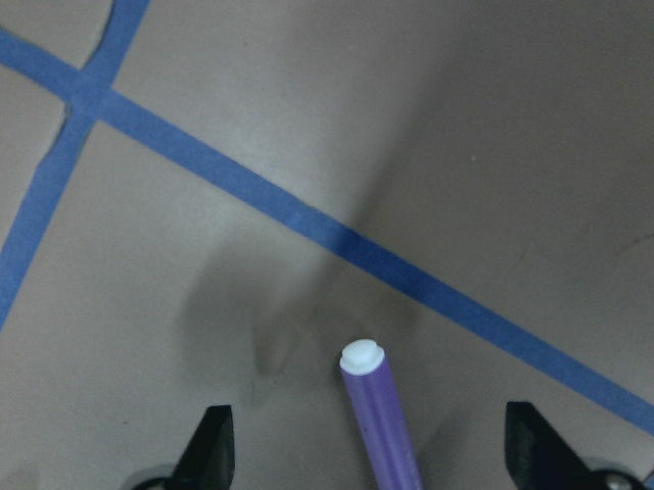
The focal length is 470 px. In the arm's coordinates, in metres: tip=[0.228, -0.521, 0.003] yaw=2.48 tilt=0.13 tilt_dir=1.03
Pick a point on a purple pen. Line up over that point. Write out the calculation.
Purple pen: pixel (364, 362)
Spot straight below the gripper: (366, 415)
Offset right in the image ≈ -0.001 m
Offset up in the image ≈ 0.021 m
Image right, in the arm's axes = (cos(yaw), sin(yaw)) = (cos(2.48), sin(2.48)) = (-0.789, 0.614)
Image up, in the arm's axes = (-sin(yaw), cos(yaw)) = (-0.614, -0.789)
Move = offset right * image right + offset up * image up = -0.001 * (-0.789, 0.614) + 0.021 * (-0.614, -0.789) = (-0.012, -0.017) m
Target = tip + move = (0.228, -0.521) + (-0.012, -0.017) = (0.216, -0.538) m
Distance to move = sqrt((-0.012)^2 + (-0.017)^2) = 0.021 m
Already lined up (within 0.02 m)? 0.021 >= 0.02, so no
